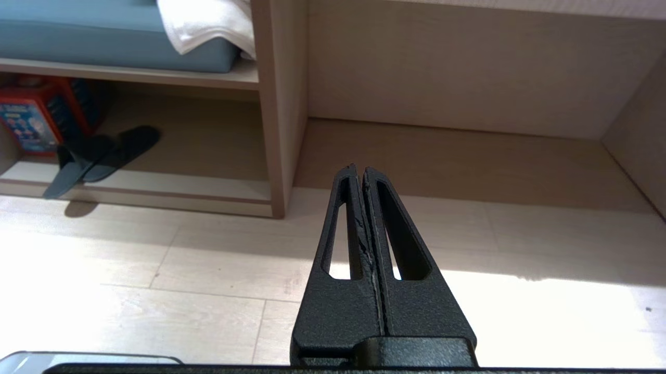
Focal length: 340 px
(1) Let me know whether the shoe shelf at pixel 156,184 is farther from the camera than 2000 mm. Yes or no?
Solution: no
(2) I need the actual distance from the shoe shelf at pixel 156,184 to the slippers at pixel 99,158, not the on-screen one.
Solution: Looks like 205 mm.
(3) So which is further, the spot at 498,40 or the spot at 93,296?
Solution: The spot at 498,40, I'd say.
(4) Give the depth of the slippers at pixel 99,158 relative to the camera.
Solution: I'd estimate 998 mm.
